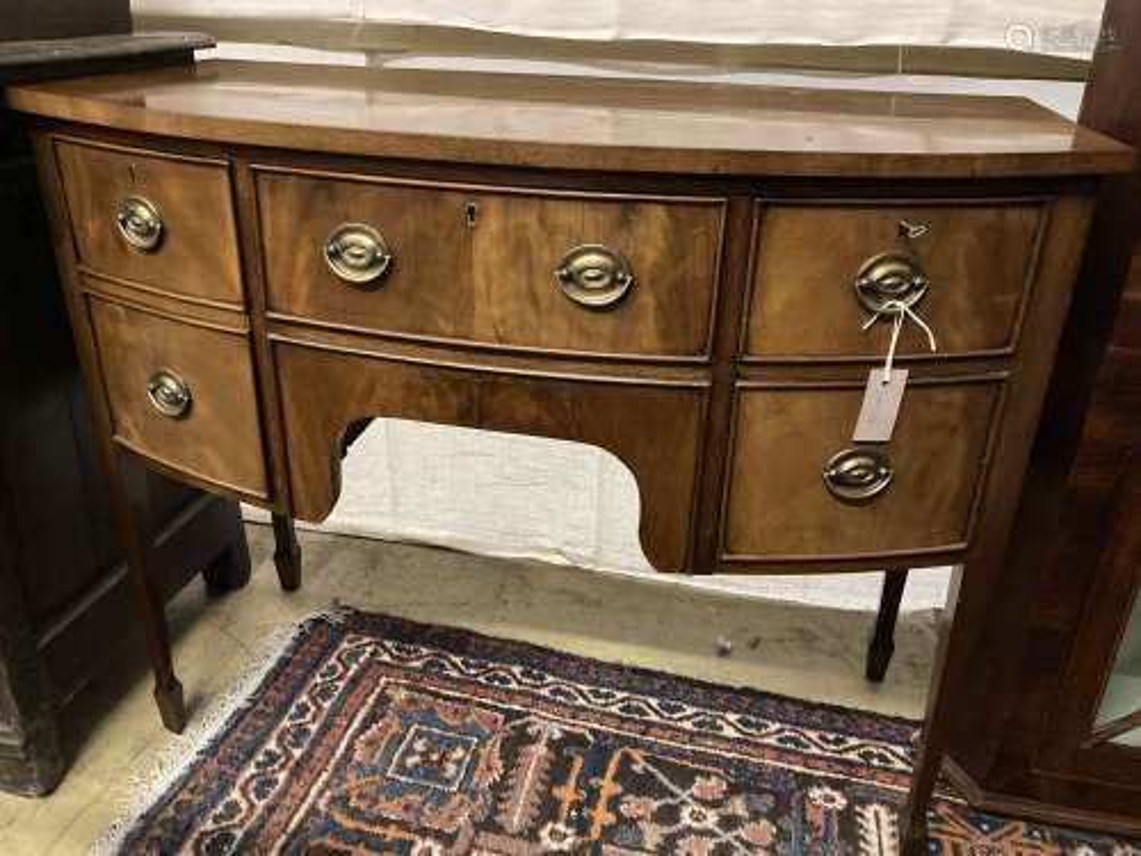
Prompt: Hey, how wide's the white paper price tag at (881, 405) (centimeters)? No need to be exact. Write numbers in words.
Response: four centimetres

Prompt: Can you estimate how wide the oval brass drawer handle at (594, 275) actually is (centimeters)? No need to be exact. Write numbers in words.
Response: seven centimetres

Prompt: How much length does the central drawer at (491, 265) have (centimeters)? No need to be exact. Write numbers in words.
Response: forty-three centimetres

Prompt: What's the length of the vector from the tapered square leg at (886, 624) to the string tie on tag at (897, 329) (centimeters)? No need to be exact. Write numbers in words.
Response: seventy-eight centimetres

Prompt: What is the maximum extent of the white paper price tag at (881, 405) (centimeters)? No need to be exact. Write numbers in words.
Response: seven centimetres

